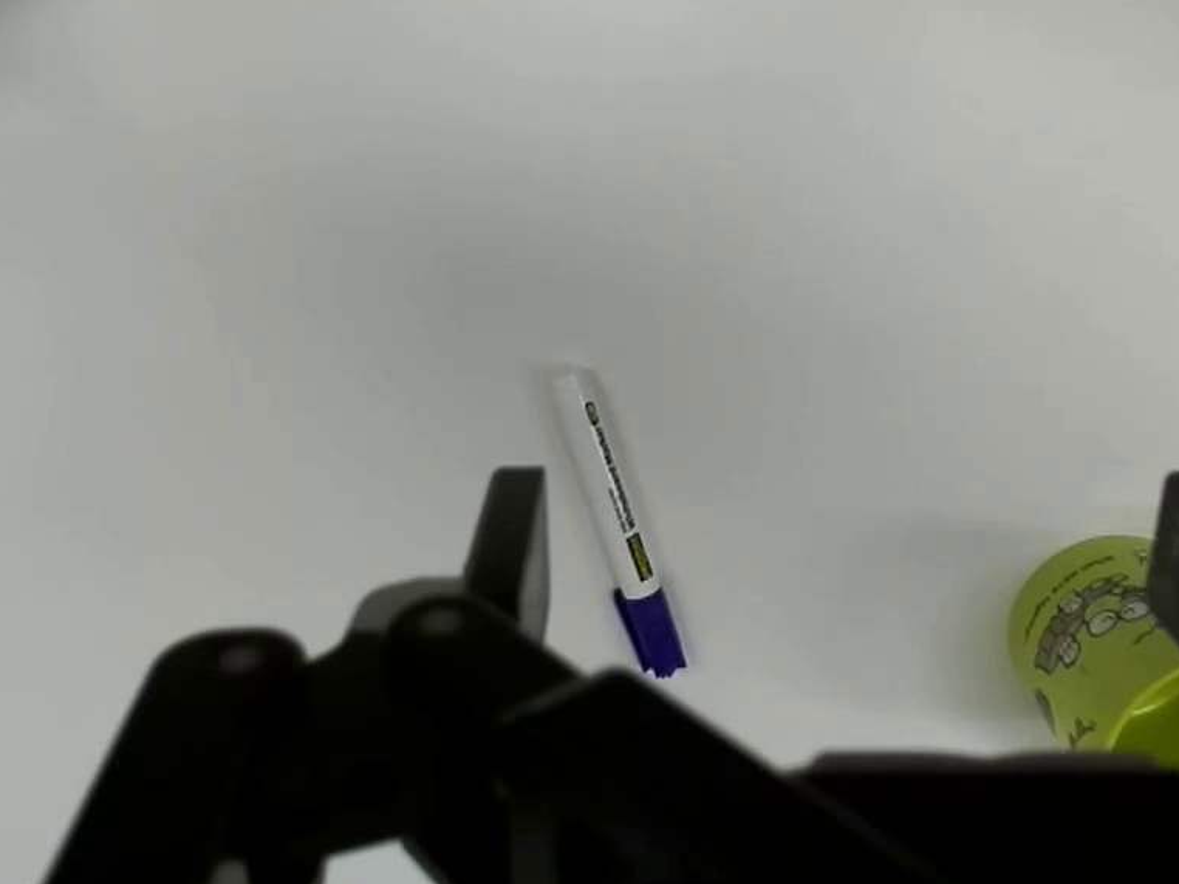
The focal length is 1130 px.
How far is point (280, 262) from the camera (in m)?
0.423
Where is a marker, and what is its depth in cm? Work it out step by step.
Location: (594, 442)
Edge pixels: (574, 369), (664, 677)
Size in pixels = sqrt((664 - 574)^2 + (677 - 369)^2) = 321 px
Real size: about 13.2 cm
Distance = focal length * real size / size in pixels = 1130 * 13.2 / 321 = 46.5 cm
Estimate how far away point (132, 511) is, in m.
0.450
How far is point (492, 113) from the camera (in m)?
0.409
